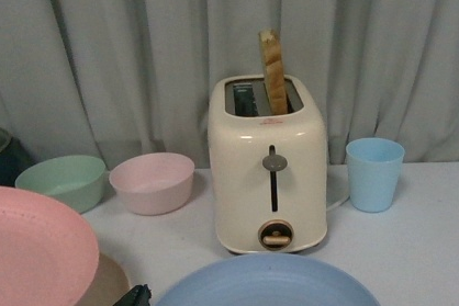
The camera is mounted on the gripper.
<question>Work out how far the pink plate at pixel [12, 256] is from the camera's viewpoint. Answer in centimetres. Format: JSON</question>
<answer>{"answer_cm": 40.0}</answer>
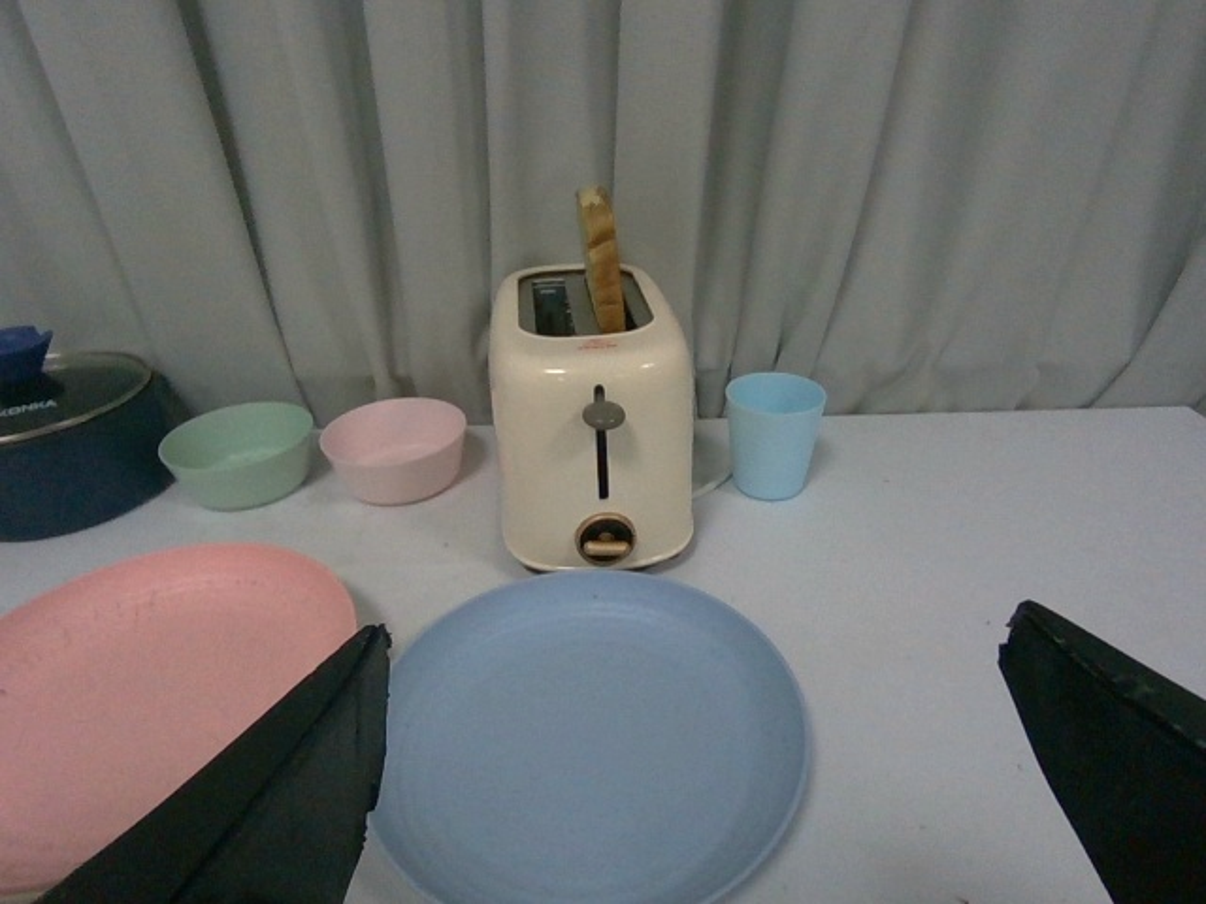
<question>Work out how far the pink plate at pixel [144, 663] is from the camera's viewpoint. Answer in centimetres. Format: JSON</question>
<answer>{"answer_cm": 46.0}</answer>
